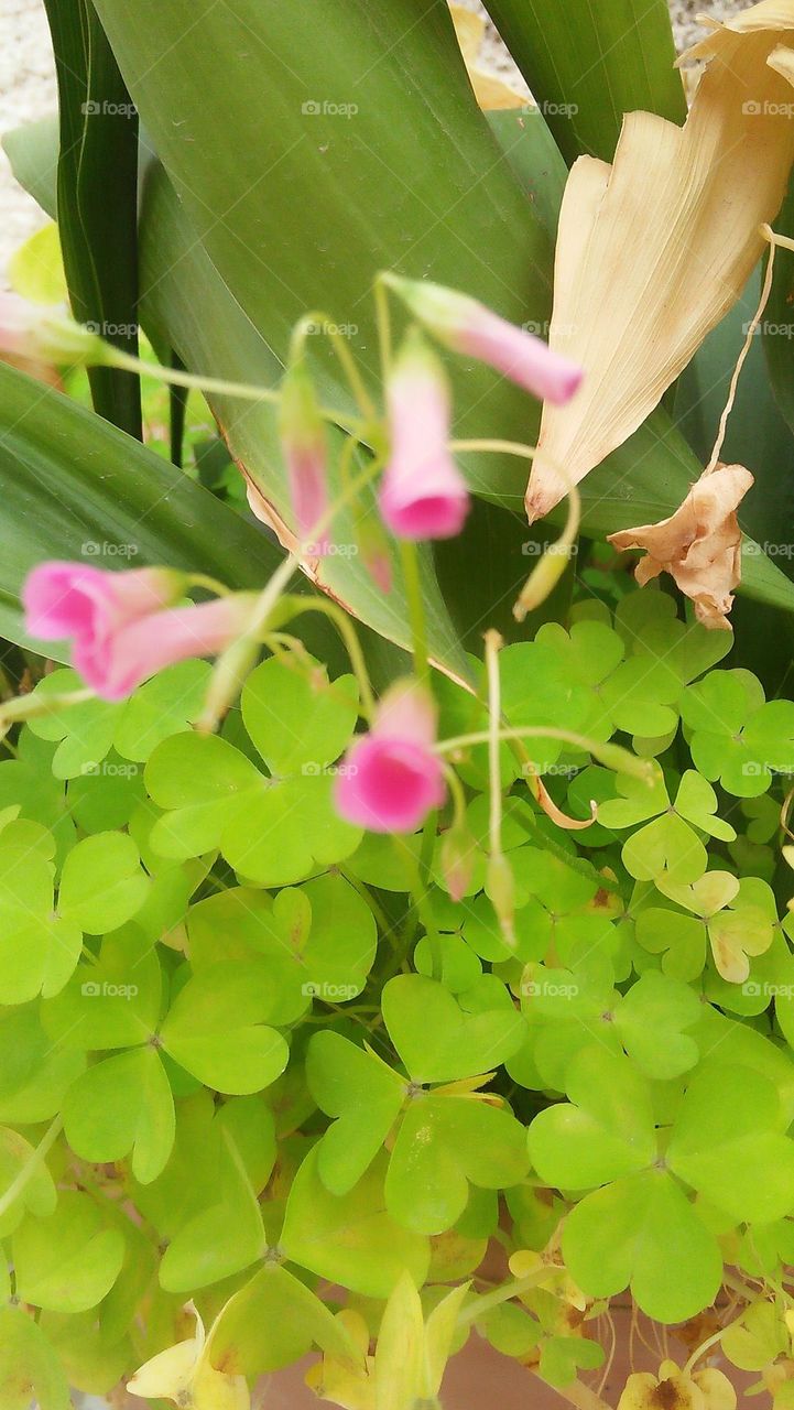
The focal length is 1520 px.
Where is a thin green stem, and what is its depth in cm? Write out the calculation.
Pixel: (217, 387)
Edge pixels: (107, 358), (361, 423)
Span in the image = √((361 − 107)² + (423 − 358)²) = 262 px
True span ≈ 2.8 cm
Depth = focal length × true span ÷ span in the image = 1520 × 2.8 ÷ 262 = 16.2 cm
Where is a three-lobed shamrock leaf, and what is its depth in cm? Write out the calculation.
Pixel: (416, 1117)
Edge pixels: (332, 1032), (467, 1199)
Span in the image = √((467 − 332)² + (1199 − 1032)²) = 215 px
True span ≈ 3.6 cm
Depth = focal length × true span ÷ span in the image = 1520 × 3.6 ÷ 215 = 25.5 cm
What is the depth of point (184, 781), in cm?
27.3
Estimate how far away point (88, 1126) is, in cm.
25.5
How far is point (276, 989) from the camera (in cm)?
26.3
